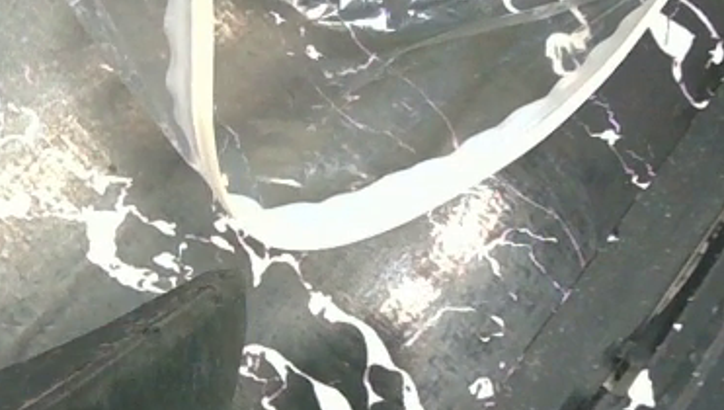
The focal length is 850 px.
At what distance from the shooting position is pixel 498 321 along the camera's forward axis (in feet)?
0.80

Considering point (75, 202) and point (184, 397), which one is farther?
point (75, 202)

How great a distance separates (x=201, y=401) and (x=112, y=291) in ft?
0.30

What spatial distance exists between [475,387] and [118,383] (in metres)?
0.15

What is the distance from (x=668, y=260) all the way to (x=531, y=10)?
0.09m

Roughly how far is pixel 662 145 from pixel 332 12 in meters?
0.12

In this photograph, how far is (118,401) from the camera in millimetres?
108

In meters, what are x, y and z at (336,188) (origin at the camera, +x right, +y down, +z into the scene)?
(-0.006, -0.005, 0.238)

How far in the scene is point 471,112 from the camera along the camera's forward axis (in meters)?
0.25

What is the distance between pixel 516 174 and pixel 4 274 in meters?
0.14

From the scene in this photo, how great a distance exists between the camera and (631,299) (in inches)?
10.29

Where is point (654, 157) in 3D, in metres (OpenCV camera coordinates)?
(0.097, -0.016, 0.268)

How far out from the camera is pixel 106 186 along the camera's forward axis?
0.732 ft

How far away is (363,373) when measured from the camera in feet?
0.76

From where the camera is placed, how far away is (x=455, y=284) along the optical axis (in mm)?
243

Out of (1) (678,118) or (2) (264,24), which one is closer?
(2) (264,24)

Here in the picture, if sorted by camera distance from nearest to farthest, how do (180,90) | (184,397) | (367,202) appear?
1. (184,397)
2. (180,90)
3. (367,202)

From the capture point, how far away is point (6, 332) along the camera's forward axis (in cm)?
21.3

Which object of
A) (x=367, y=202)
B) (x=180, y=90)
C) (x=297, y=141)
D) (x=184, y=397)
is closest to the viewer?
(x=184, y=397)

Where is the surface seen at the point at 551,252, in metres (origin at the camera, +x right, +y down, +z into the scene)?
(0.058, 0.015, 0.252)

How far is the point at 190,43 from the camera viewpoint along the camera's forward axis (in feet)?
0.49

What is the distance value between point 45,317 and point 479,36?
0.14m
